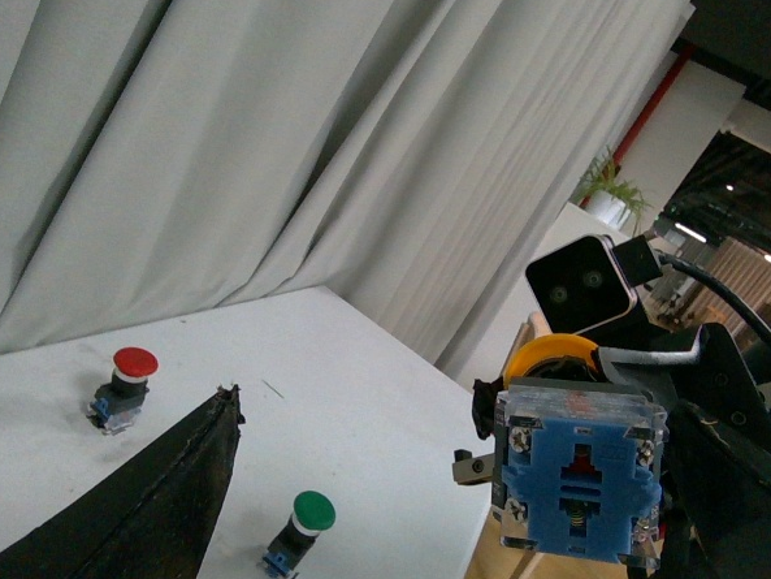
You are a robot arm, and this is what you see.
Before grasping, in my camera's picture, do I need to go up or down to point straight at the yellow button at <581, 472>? Down.
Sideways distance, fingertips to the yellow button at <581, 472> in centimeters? Right: 2.7 cm.
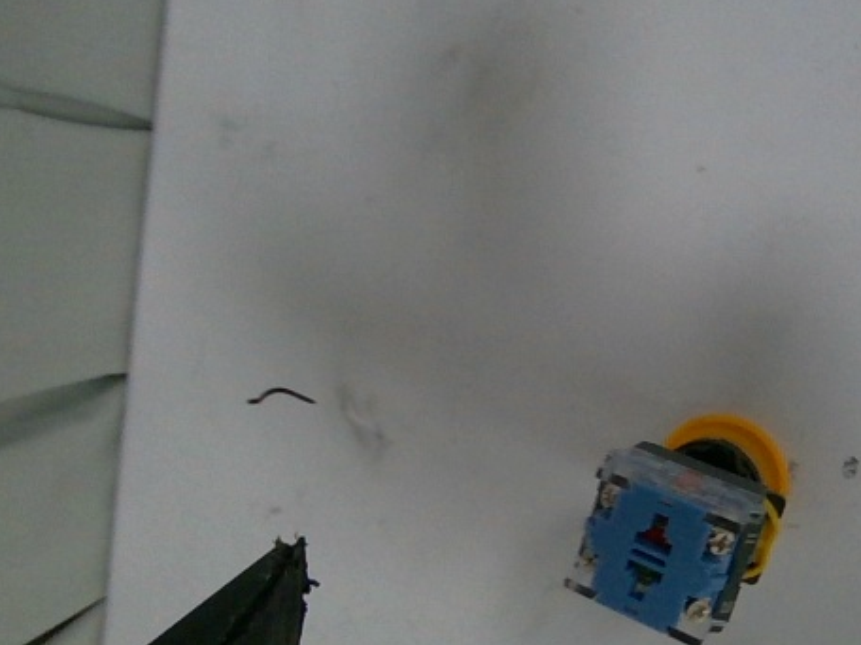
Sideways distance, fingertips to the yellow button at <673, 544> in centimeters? Right: 1.9 cm.
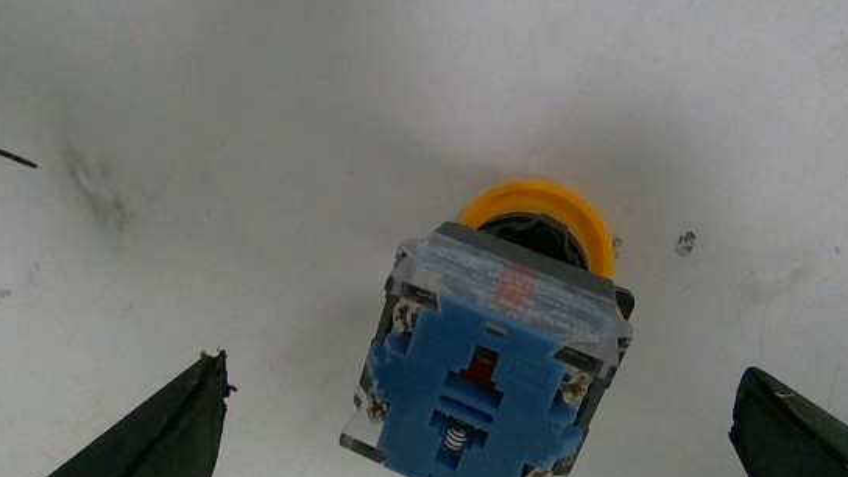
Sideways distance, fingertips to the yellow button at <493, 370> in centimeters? Right: 0.2 cm.
